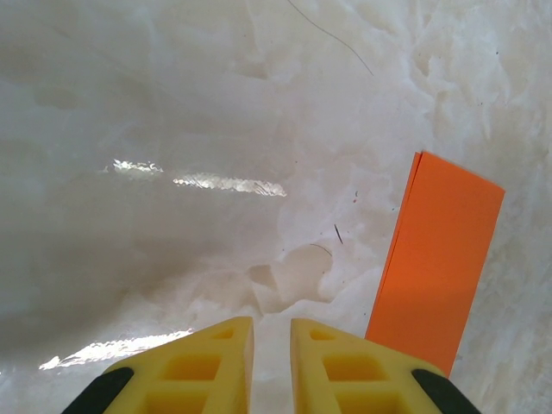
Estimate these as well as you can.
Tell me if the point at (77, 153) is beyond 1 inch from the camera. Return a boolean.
true

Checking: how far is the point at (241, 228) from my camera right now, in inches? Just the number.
4.6

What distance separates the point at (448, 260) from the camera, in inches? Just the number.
7.6

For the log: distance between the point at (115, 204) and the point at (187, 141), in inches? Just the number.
1.1

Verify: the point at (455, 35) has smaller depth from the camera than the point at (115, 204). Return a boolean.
false

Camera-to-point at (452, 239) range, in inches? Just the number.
7.5

